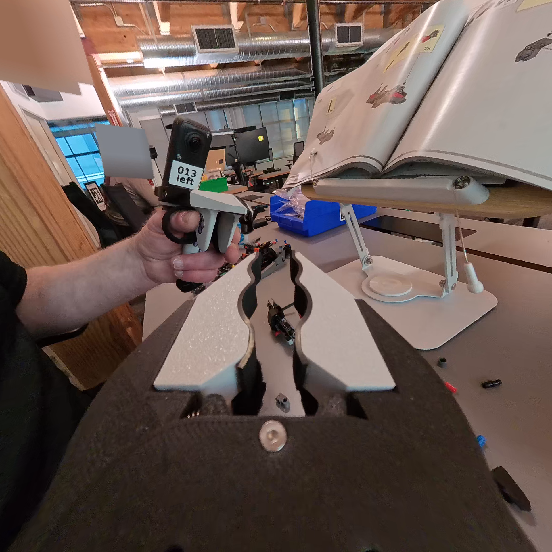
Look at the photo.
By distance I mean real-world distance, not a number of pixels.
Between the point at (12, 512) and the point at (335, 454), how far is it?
9.4 in

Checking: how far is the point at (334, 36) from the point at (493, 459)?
251.8 in

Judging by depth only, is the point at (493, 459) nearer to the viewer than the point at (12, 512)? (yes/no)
no

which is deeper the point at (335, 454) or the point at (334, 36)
the point at (334, 36)

